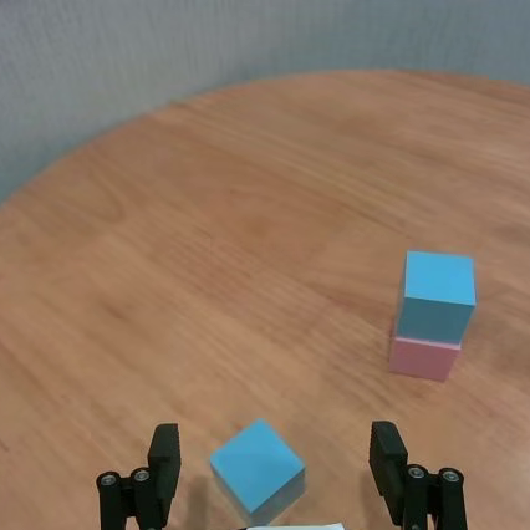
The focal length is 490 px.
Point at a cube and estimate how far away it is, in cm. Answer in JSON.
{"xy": [258, 465], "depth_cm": 20.3}
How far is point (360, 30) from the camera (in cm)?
53.5
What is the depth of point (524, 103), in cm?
41.1
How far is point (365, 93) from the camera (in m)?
0.444
